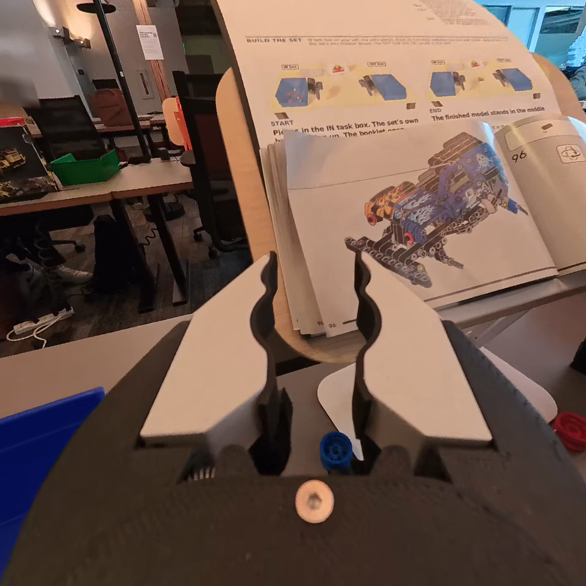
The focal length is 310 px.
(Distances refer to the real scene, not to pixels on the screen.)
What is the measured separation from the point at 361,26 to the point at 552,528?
34.4cm

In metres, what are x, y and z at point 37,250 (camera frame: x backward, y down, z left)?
(-1.591, -0.213, 1.226)

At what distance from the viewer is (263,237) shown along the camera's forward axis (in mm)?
202

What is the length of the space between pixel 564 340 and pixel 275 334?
39.6 cm

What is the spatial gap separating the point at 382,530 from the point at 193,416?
0.140 ft

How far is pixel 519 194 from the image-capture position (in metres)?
0.204

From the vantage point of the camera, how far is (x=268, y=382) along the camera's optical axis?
0.245ft

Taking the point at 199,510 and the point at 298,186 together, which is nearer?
the point at 199,510

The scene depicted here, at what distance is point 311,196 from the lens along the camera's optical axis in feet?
0.607

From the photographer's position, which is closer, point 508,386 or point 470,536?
point 470,536

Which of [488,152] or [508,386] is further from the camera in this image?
[488,152]

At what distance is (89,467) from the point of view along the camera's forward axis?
0.201ft

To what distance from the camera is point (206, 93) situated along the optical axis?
99.6 centimetres

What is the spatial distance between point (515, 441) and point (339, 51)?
29.1 centimetres

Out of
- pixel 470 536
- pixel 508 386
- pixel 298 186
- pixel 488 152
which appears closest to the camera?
pixel 470 536

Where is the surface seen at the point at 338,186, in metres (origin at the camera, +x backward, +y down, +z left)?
(-0.189, -0.067, -0.029)

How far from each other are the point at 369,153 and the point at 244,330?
165mm

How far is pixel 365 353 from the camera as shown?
8.0 centimetres

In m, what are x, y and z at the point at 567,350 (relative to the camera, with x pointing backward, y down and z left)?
(-0.373, 0.074, -0.358)

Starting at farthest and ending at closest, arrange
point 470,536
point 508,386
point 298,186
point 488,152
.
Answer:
point 488,152
point 298,186
point 508,386
point 470,536

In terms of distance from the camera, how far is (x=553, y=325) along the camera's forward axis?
0.412 m

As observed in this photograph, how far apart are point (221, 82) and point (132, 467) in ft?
0.804

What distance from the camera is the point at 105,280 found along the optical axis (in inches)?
78.66
